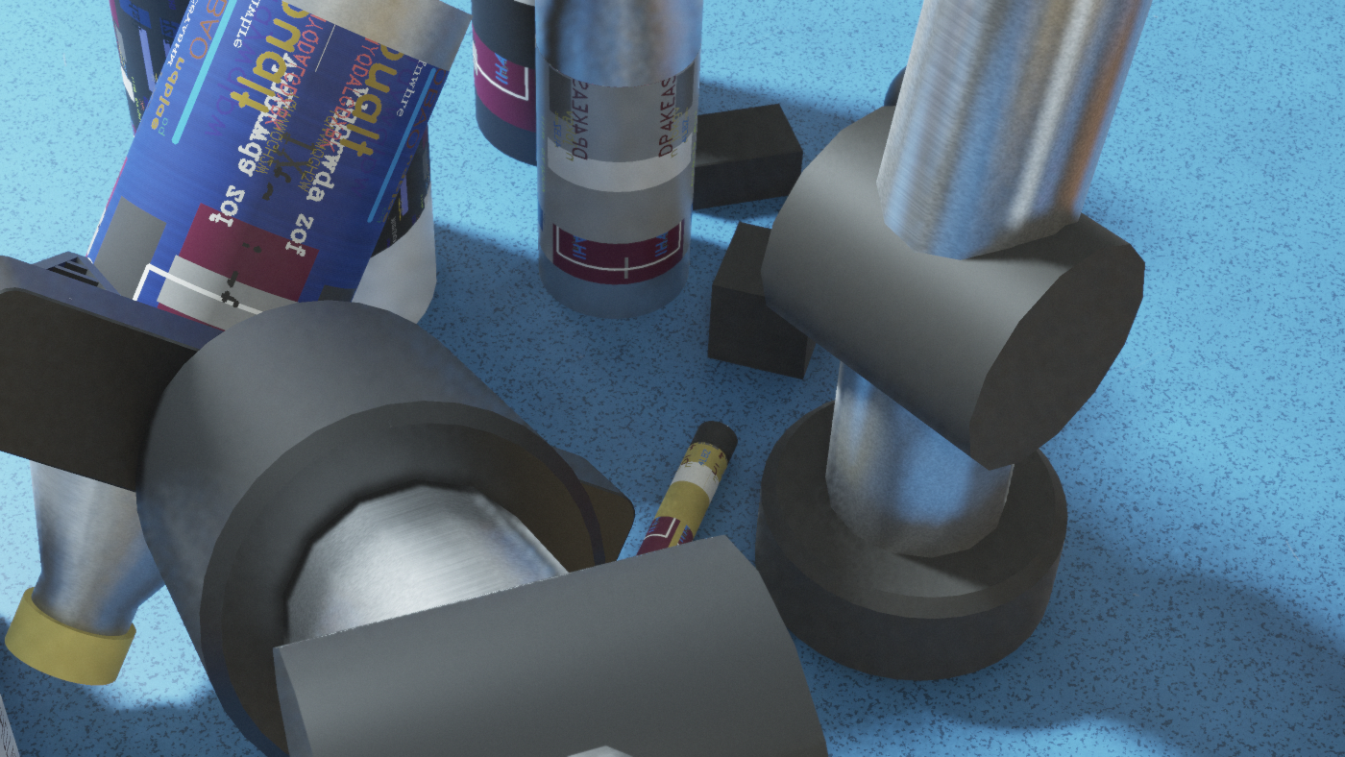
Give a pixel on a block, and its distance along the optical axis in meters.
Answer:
(745, 157), 0.710 meters

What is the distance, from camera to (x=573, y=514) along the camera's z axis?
37.0cm

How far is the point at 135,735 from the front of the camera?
561 millimetres

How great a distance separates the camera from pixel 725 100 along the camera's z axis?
76.4 centimetres

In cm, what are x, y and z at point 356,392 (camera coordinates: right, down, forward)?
(-5.4, 0.2, 36.2)

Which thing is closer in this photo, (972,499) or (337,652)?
(337,652)

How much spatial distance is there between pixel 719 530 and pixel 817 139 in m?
0.188

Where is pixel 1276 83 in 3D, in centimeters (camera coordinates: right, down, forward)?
(22.3, -10.9, 78.3)

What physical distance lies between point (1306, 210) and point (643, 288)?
237 millimetres

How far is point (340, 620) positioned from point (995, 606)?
0.272 m

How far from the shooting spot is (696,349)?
0.672 meters

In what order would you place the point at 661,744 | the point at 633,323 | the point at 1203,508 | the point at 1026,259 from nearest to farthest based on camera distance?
the point at 661,744, the point at 1026,259, the point at 1203,508, the point at 633,323

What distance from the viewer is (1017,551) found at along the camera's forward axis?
1.873 ft

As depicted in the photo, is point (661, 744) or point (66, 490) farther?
point (66, 490)

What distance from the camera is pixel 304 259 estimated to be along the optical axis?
50.7 cm

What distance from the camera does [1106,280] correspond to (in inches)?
19.99

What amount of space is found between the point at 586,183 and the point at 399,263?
0.207 ft

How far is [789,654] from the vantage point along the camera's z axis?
284 mm
